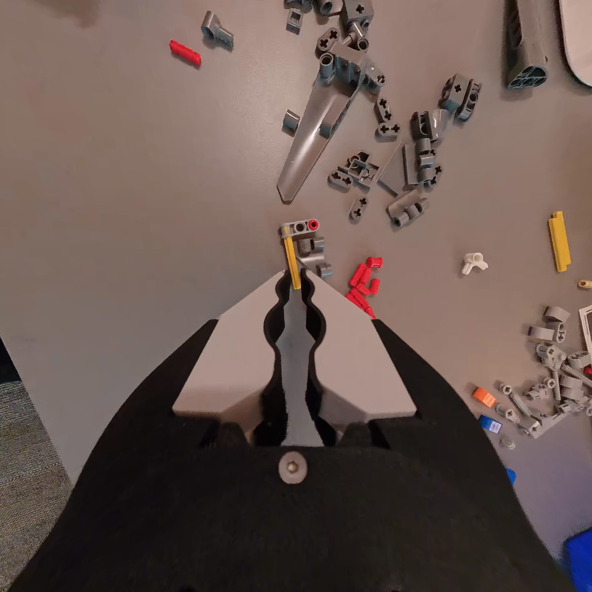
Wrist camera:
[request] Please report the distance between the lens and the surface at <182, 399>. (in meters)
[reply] About 0.066 meters
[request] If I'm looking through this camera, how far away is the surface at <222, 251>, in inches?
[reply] About 5.9 inches
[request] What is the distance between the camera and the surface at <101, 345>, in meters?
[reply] About 0.143 meters
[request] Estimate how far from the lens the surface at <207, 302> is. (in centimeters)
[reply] About 15.0 centimeters
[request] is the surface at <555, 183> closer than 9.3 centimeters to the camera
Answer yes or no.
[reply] No
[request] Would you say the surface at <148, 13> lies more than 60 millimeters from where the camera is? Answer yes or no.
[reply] Yes
